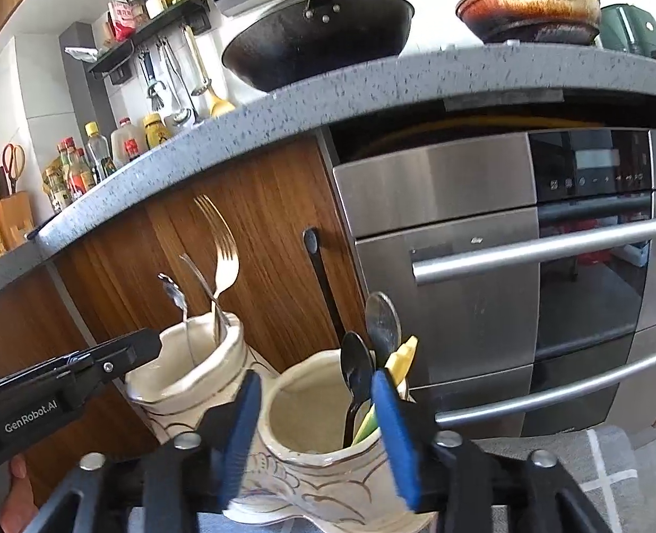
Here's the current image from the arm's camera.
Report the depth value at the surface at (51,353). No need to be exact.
The surface at (51,353) sits about 0.37 metres away.
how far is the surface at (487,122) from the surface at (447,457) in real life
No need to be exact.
approx 0.41 metres
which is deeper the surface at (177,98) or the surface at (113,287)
The surface at (177,98) is more distant.
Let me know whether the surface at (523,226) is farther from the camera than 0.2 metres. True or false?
true
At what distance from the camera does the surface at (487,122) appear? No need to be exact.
I'd estimate 0.35 metres.
